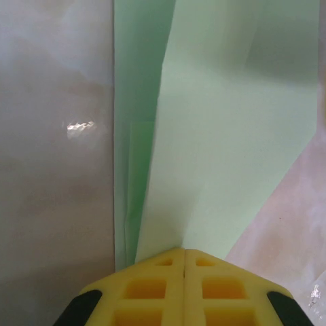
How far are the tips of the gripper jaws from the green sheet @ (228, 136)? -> 4.8cm
